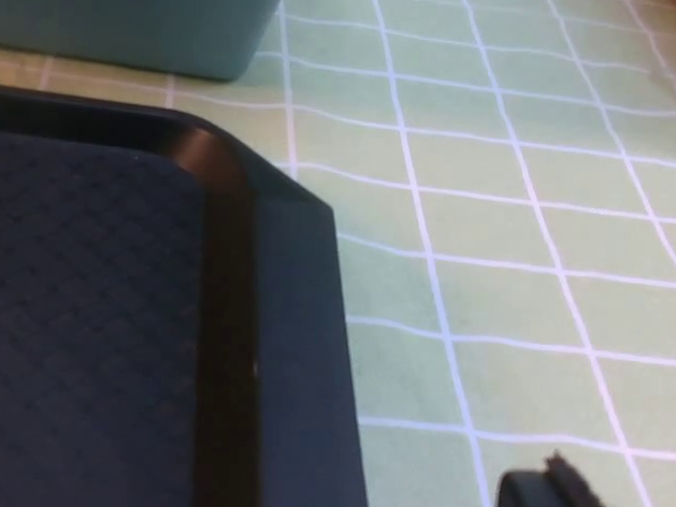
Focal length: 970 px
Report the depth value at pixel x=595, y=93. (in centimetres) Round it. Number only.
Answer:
42
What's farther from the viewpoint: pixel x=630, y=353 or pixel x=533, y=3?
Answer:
pixel x=533, y=3
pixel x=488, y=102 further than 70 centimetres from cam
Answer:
No.
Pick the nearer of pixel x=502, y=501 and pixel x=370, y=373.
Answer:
pixel x=502, y=501
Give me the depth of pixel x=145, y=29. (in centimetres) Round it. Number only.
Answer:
35
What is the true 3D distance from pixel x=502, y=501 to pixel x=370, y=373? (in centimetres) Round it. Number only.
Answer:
17
